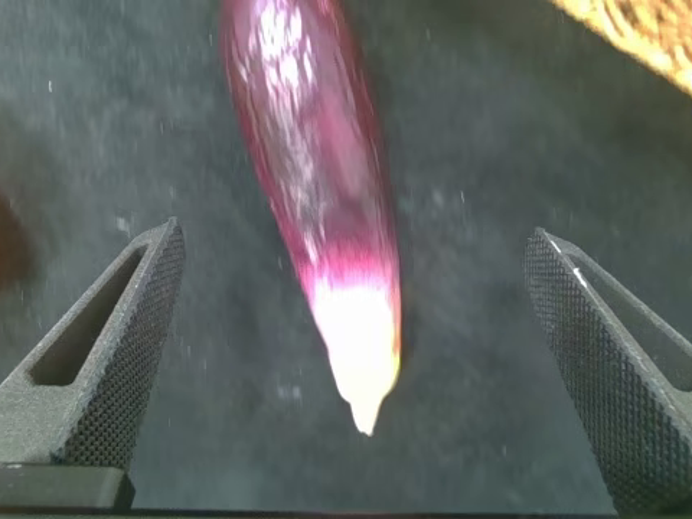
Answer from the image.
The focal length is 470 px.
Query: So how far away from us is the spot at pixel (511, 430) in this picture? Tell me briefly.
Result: The spot at pixel (511, 430) sits about 20.9 cm away.
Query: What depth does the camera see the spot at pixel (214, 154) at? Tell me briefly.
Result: Its depth is about 16.8 cm.
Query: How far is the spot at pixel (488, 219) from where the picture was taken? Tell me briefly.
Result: 18.4 cm from the camera.
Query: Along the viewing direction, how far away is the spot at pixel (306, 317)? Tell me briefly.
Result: Somewhere near 18.7 cm.
